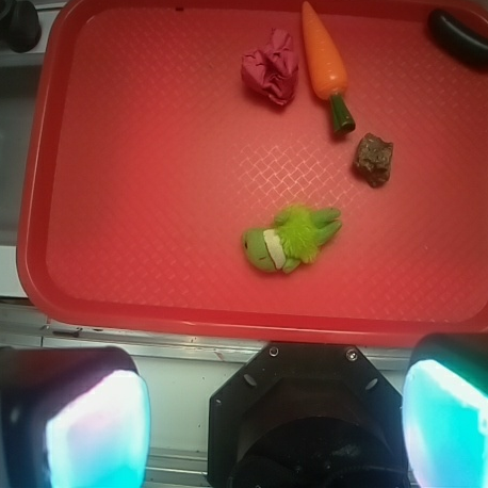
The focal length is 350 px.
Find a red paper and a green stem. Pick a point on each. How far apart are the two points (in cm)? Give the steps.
Red paper: at (271, 69), depth ≈ 27.3 cm
Green stem: at (340, 114), depth ≈ 27.8 cm
Gap across the image ≈ 6.5 cm
Depth gap = 27.8 - 27.3 = 0.5 cm
Total distance = sqrt(gap across the image^2 + depth gap^2) = sqrt(6.5^2 + 0.5^2) = 6.5 cm
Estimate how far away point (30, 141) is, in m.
0.29
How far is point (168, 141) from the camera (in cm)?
29.9
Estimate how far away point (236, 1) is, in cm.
30.5
